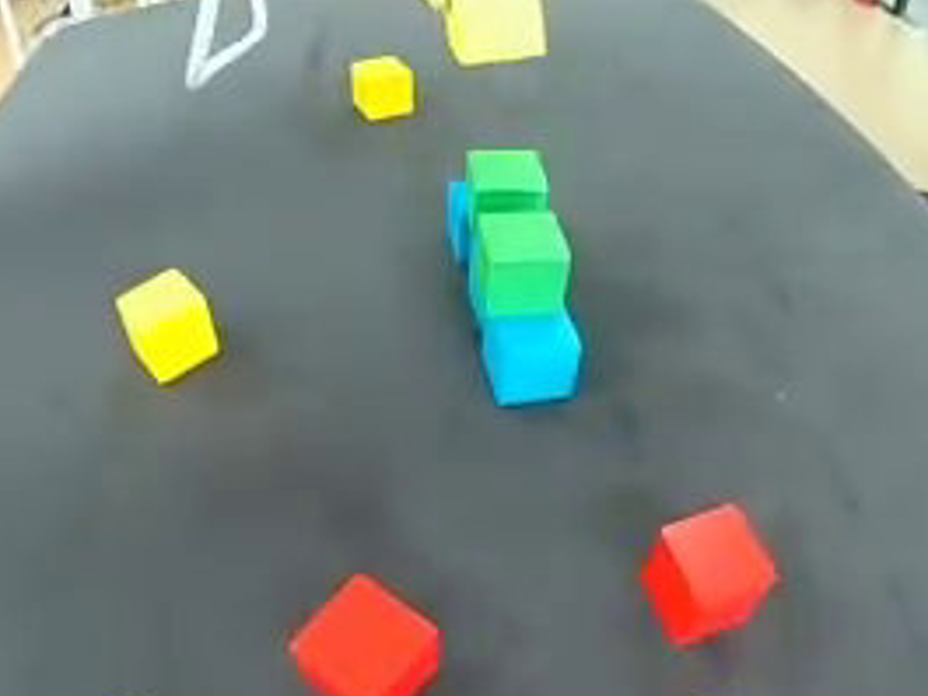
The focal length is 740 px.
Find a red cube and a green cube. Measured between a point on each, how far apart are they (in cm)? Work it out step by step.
Red cube: at (365, 648), depth ≈ 19.8 cm
Green cube: at (520, 253), depth ≈ 25.7 cm
Difference across the image ≈ 13.5 cm
Depth difference = 25.7 − 19.8 = 5.9 cm
Straight-line distance = √(difference across the image² + depth difference²) = √(13.5² + 5.9²) = 14.7 cm
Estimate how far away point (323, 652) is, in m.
0.197
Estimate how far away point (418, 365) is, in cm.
30.3
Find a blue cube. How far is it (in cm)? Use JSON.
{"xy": [530, 351], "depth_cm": 27.1}
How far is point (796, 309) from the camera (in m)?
0.333
